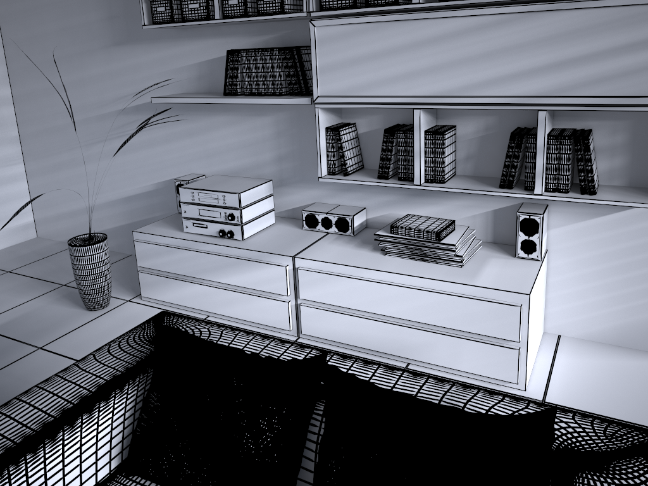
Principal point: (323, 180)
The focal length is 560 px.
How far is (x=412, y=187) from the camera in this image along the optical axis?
271cm

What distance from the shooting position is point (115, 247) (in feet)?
14.2

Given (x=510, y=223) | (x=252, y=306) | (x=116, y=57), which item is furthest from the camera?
(x=116, y=57)

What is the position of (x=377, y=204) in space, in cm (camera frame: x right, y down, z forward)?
(30, 13, 314)

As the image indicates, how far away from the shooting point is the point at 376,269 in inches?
103

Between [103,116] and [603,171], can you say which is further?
[103,116]

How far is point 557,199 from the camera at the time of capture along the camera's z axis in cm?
241

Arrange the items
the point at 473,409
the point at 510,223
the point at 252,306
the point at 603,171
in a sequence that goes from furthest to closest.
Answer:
the point at 252,306
the point at 510,223
the point at 603,171
the point at 473,409

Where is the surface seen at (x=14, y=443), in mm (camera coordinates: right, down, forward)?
(-778, 659, 1400)

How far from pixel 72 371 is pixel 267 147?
76.2 inches

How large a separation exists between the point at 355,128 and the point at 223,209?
2.81 feet

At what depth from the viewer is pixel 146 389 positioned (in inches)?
68.5

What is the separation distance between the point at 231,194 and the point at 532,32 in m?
1.69

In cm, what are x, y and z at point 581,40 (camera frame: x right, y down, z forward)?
(102, -56, 221)

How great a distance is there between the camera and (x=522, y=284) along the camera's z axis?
2.38 m

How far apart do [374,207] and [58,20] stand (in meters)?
2.71

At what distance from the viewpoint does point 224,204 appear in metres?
3.06

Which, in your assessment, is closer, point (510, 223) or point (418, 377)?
point (418, 377)

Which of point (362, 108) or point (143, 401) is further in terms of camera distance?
point (362, 108)

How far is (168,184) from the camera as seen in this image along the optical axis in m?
3.89

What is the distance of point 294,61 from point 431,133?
0.82m

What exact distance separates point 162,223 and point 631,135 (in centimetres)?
260

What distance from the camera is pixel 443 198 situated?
2.95 meters
